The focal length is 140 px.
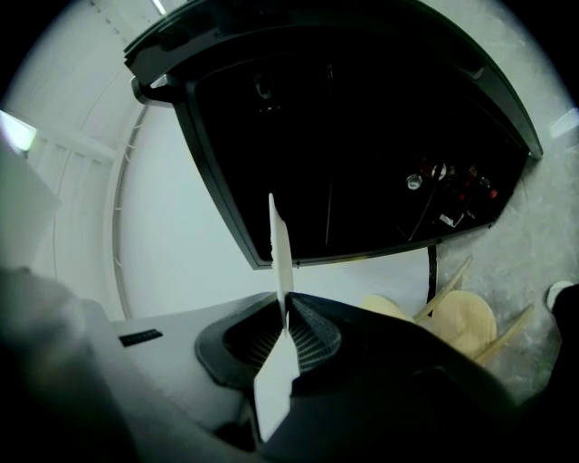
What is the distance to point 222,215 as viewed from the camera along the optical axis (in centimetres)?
20.5

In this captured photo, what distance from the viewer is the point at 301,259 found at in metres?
0.285

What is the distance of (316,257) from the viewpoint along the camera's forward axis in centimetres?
28.2

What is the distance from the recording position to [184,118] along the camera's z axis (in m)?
0.106

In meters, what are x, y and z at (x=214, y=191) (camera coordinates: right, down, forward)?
(-0.101, -0.050, 0.174)

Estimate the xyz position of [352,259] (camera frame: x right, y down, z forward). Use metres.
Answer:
(0.149, 0.075, 0.293)

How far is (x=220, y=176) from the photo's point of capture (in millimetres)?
160

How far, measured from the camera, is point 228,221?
21.3cm

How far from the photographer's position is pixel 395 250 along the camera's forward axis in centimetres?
27.6

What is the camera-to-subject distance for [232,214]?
204mm

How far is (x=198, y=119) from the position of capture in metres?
0.111
